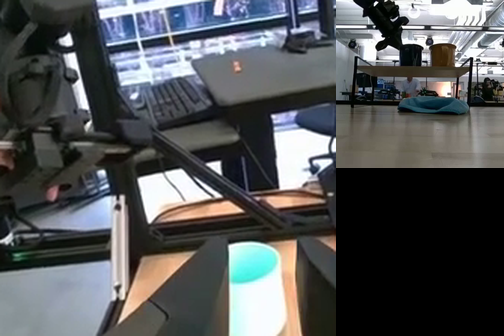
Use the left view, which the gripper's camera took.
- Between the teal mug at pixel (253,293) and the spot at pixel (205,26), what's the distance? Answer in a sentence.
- The actual distance between the teal mug at pixel (253,293) and the spot at pixel (205,26) is close to 10.8 feet.
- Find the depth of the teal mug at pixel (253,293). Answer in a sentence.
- From where the picture was taken, the teal mug at pixel (253,293) is about 1.7 feet away.
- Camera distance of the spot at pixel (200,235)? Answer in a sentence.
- The spot at pixel (200,235) appears at a camera distance of 2.6 feet.
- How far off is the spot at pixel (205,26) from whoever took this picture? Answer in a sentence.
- The camera sees the spot at pixel (205,26) at a depth of 11.7 feet.
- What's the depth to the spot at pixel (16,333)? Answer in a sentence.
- The camera depth at the spot at pixel (16,333) is 7.3 feet.
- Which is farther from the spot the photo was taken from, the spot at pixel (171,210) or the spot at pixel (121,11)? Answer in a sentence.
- Between the spot at pixel (171,210) and the spot at pixel (121,11), the one lying at greater depth is the spot at pixel (121,11).
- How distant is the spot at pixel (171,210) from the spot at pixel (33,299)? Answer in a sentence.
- Measured point to point, the spot at pixel (33,299) and the spot at pixel (171,210) are 5.9 feet apart.
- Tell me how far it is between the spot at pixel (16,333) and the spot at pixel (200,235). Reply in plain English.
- Straight-line distance, the spot at pixel (16,333) to the spot at pixel (200,235): 5.7 feet.
